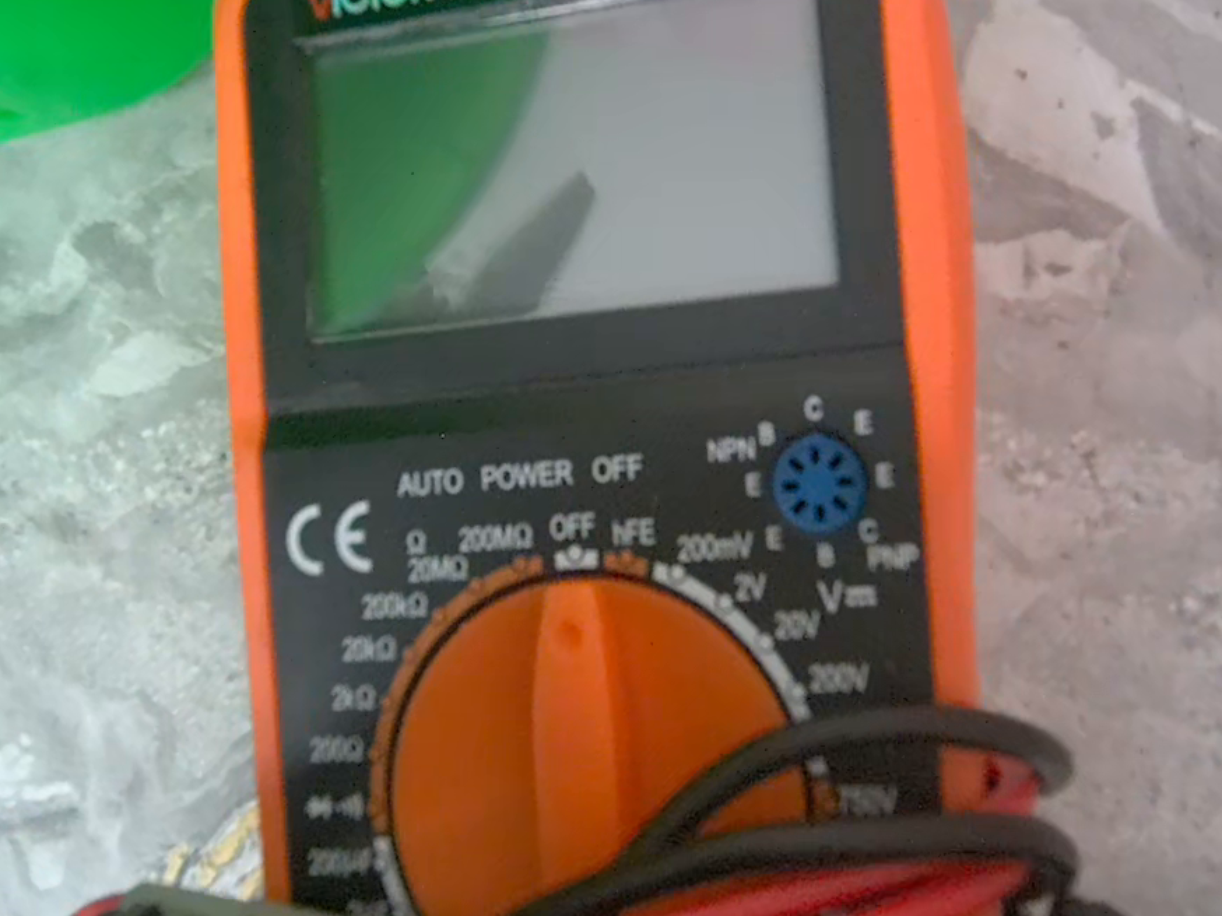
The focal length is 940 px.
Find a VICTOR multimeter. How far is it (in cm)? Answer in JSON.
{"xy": [593, 111], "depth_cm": 10.1}
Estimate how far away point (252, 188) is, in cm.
10.7
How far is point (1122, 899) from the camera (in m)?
0.125
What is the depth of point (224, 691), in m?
0.142
